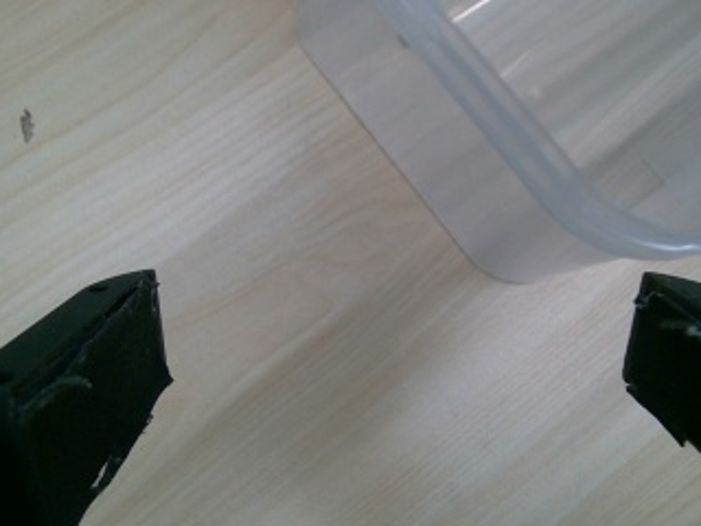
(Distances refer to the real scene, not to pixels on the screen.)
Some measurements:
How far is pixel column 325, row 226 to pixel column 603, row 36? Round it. 0.16 m.
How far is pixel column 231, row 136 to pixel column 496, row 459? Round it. 0.18 m.
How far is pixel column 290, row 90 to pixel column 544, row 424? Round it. 0.18 m.
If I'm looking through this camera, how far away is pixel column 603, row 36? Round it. 0.23 m.
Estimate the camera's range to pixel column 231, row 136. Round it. 0.22 m.
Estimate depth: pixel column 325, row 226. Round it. 0.21 m.
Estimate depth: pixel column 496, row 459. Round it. 0.19 m.
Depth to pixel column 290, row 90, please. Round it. 0.22 m.
